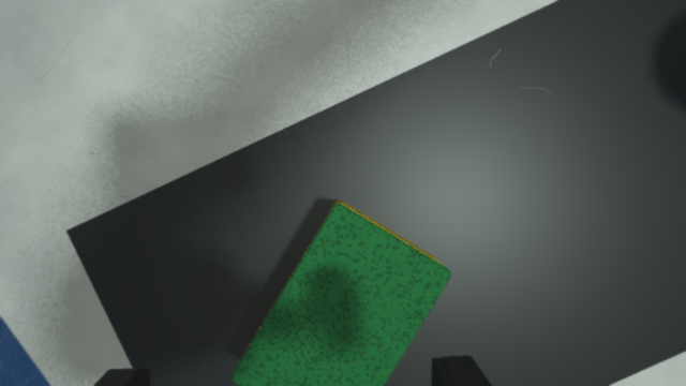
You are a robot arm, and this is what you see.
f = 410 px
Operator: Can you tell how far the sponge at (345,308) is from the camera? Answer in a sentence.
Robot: That's 0.199 m.
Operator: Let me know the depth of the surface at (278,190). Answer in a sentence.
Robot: I'd estimate 0.236 m.
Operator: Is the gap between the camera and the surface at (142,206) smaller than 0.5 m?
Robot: Yes.
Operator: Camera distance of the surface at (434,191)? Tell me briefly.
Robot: Close to 0.235 m.
